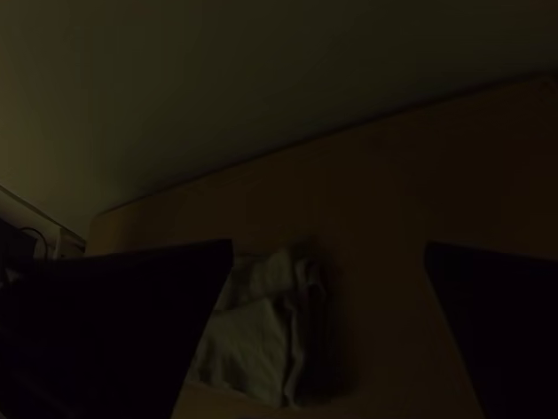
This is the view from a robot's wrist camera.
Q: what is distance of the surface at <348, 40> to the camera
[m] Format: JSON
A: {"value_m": 0.345}
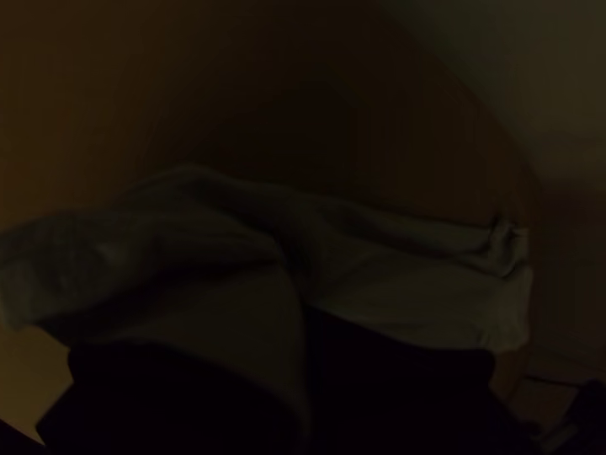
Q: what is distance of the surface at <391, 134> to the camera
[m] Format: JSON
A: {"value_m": 0.229}
